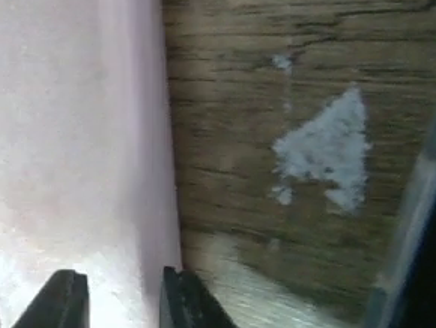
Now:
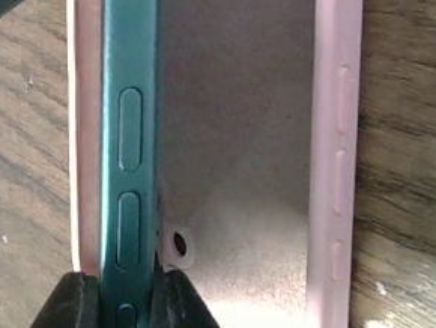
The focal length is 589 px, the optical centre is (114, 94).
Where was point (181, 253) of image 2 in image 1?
out of view
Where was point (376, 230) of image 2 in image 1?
hidden
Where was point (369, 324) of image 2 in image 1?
out of view
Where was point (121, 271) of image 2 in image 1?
moved
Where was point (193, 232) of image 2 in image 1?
out of view
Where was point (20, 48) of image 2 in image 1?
out of view
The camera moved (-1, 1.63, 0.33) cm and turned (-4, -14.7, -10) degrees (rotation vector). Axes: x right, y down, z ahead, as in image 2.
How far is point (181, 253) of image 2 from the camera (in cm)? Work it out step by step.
In image 1: out of view, so can't triangulate
Estimated depth ≈ 14.3 cm
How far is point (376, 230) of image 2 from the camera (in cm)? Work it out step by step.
In image 1: hidden, so can't triangulate
Estimated depth ≈ 10.5 cm
